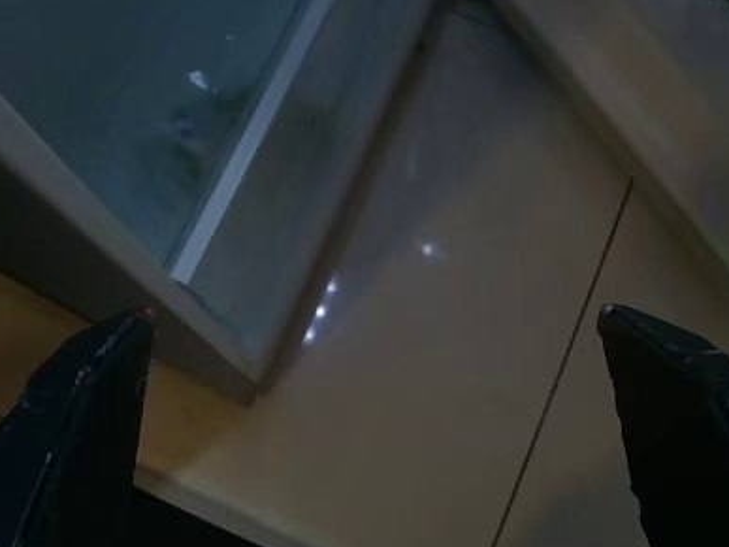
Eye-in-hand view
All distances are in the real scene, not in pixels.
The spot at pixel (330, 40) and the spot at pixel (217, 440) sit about 17 inches from each other.
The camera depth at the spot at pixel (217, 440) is 30 inches.
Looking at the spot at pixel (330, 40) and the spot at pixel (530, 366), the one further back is the spot at pixel (530, 366).
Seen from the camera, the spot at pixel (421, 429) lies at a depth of 30 inches.
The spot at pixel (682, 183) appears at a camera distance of 32 inches.
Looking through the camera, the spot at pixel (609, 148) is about 33 inches away.
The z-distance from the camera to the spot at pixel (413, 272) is 31 inches.
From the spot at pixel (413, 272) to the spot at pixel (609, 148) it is 10 inches.
